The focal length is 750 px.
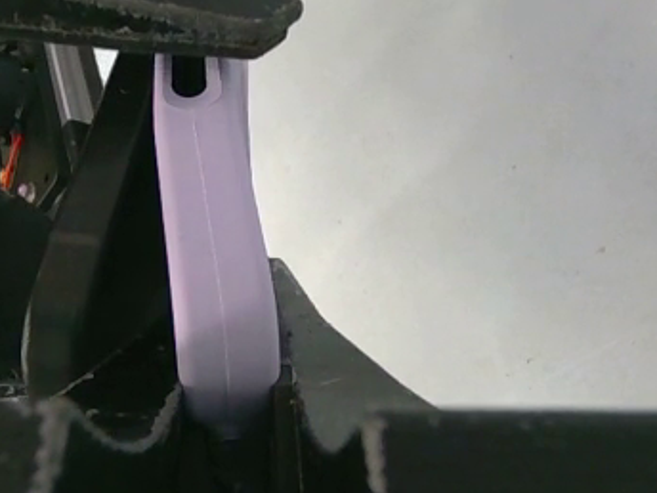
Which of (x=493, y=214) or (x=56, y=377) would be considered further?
(x=493, y=214)

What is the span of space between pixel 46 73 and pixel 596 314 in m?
0.406

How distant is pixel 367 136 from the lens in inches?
11.60

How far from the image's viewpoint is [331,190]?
0.305 m

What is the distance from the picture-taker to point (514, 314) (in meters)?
0.245

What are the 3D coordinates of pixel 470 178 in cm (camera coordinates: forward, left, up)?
(26.1, -4.8, 2.4)

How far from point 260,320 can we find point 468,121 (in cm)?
19.1

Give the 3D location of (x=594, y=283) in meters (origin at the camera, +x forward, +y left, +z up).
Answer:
(0.228, -0.077, -0.010)

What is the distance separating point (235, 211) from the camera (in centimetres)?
9.3

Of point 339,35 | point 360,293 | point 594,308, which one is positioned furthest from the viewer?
point 339,35

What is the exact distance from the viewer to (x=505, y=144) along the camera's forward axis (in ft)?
0.827

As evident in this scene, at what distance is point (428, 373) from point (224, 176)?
18.3 centimetres

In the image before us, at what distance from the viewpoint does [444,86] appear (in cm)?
27.2

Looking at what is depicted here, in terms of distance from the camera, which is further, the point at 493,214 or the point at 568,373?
the point at 493,214

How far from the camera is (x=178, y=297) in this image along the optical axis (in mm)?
87

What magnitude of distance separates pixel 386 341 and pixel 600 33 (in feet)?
0.413

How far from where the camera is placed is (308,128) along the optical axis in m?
0.318

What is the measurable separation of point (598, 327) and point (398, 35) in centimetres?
13.2

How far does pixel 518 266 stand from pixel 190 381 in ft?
0.584

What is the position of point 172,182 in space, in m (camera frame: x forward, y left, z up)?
(0.095, 0.020, 0.008)

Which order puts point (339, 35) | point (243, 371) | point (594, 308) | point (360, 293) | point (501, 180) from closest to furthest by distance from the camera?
point (243, 371)
point (594, 308)
point (501, 180)
point (360, 293)
point (339, 35)

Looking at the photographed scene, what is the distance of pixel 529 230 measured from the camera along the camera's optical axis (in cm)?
24.4

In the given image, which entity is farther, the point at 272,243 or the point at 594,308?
the point at 272,243
